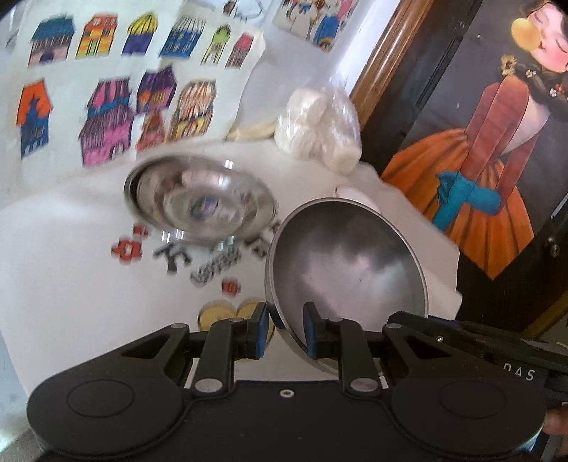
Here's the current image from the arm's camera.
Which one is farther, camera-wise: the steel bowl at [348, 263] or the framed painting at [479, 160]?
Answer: the framed painting
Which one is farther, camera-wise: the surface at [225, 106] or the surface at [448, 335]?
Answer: the surface at [225, 106]
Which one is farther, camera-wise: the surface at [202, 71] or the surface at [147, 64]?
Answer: the surface at [202, 71]
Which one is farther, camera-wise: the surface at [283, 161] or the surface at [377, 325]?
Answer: the surface at [283, 161]
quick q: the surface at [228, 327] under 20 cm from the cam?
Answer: yes
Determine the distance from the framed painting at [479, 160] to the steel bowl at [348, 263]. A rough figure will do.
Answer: 82 cm
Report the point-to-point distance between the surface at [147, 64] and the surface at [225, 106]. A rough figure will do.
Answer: 18 cm
